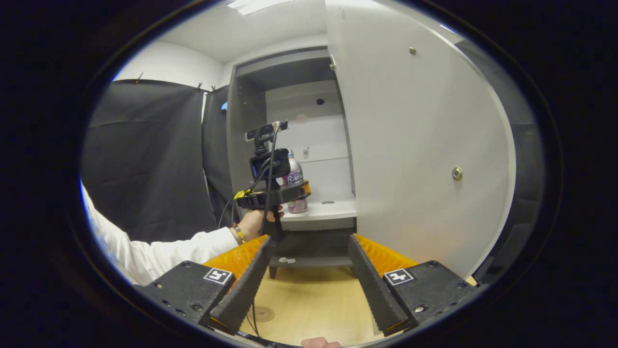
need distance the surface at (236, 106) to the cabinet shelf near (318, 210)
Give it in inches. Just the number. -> 19.6
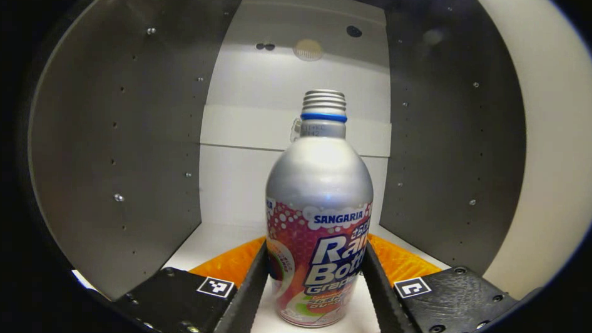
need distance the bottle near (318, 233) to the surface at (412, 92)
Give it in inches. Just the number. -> 11.6
